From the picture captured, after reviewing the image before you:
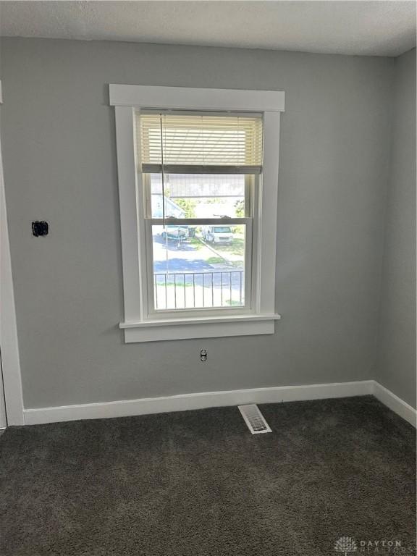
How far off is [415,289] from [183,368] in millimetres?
1671

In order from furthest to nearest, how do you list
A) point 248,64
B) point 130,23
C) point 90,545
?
1. point 248,64
2. point 130,23
3. point 90,545

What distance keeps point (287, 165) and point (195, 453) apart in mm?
1952

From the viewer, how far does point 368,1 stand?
70.8 inches

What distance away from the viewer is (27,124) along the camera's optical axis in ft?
7.38

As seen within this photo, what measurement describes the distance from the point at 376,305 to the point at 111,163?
2178 millimetres

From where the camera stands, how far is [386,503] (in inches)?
72.5

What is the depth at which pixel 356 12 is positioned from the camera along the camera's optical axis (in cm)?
192

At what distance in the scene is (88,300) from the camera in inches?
98.1

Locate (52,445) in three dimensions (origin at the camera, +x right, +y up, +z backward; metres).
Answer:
(-0.97, -1.04, -2.31)

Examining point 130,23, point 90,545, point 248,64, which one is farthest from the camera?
point 248,64

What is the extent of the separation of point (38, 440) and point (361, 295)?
2.46 meters

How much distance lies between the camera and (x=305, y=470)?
209 cm

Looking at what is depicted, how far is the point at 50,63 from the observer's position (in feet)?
7.28

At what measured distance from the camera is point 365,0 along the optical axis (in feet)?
5.88

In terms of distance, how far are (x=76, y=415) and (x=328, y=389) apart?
1.87m

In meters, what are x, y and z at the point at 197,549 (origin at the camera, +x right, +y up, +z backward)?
(-0.05, -1.17, -1.60)

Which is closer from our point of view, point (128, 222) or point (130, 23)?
point (130, 23)

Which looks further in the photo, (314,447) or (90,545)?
(314,447)

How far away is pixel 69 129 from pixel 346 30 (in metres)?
1.73

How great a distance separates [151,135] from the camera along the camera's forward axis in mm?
2412

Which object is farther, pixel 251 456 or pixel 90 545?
pixel 251 456

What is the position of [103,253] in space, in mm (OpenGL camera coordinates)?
(-693, 161, -2463)
